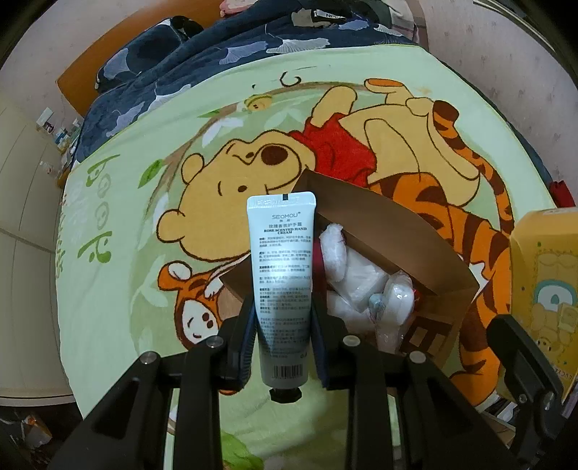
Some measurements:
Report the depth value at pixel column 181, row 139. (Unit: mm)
Approx. 500mm
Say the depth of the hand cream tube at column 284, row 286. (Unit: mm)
Approx. 107mm
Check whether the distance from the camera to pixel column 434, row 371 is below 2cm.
No
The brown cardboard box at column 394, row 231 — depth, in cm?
Approx. 22.5cm
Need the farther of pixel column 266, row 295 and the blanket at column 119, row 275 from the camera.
The blanket at column 119, row 275
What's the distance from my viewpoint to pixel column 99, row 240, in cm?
Approx. 46.2cm
